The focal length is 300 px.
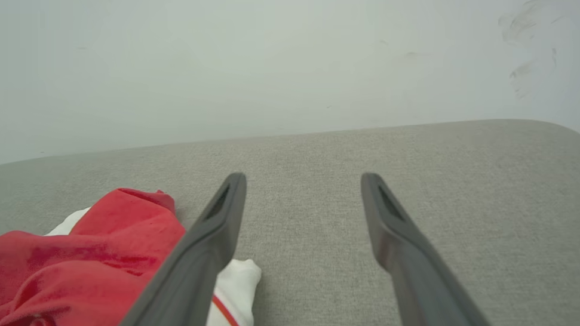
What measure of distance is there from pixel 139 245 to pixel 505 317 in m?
0.259

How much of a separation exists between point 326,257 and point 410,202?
0.348 feet

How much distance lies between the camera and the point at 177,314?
0.208 ft

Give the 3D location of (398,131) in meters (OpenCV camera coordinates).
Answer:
(0.162, -0.048, 0.431)

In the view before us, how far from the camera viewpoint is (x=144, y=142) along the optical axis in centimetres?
70.5

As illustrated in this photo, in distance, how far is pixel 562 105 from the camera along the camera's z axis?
0.541 m

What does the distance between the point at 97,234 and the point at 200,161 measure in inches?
7.53

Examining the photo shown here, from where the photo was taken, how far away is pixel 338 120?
619 millimetres

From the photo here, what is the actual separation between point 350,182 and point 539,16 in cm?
47.4

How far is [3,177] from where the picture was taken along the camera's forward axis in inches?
19.77

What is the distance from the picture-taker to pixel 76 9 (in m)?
0.562

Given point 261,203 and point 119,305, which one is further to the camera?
point 261,203

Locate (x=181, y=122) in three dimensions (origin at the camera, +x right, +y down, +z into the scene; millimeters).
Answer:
(-242, -92, 665)

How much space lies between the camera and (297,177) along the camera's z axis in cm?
34.9

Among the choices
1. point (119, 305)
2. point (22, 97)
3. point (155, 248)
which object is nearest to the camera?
point (119, 305)

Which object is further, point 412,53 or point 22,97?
point 22,97

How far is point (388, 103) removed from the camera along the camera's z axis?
58.6 cm
